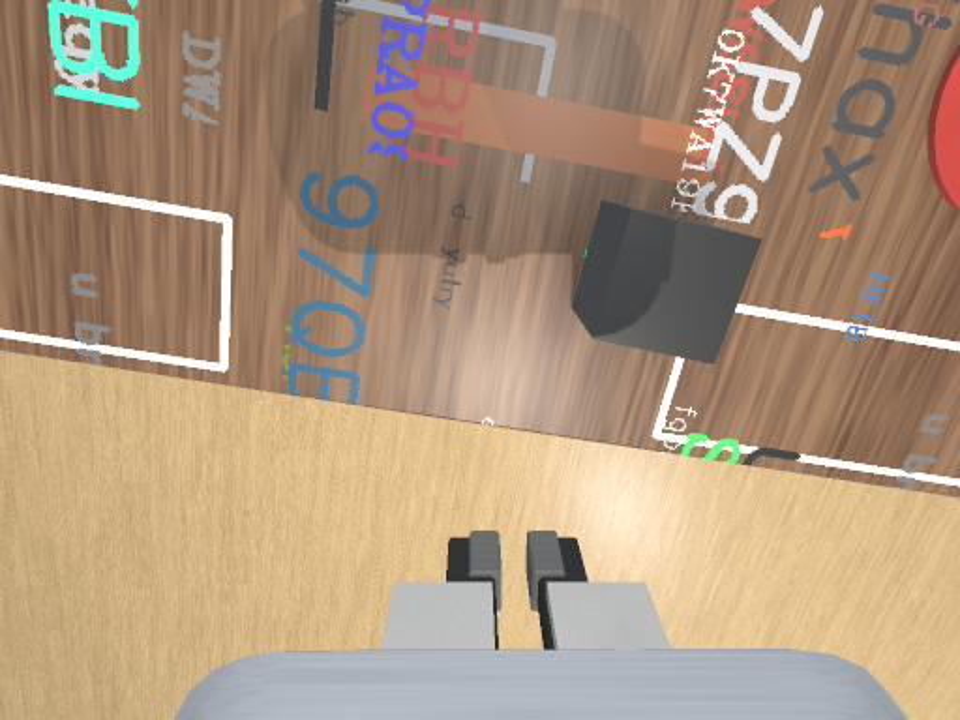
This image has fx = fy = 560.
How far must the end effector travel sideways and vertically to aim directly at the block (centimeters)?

Right: 5.7 cm, up: 5.2 cm.

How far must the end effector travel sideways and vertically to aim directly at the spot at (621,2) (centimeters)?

Right: 4.6 cm, up: 14.6 cm.

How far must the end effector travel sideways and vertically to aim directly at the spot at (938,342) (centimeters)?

Right: 20.3 cm, up: 1.3 cm.

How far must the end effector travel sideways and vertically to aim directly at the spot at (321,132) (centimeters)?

Left: 7.0 cm, up: 10.2 cm.

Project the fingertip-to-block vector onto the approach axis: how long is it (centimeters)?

7.7 cm.

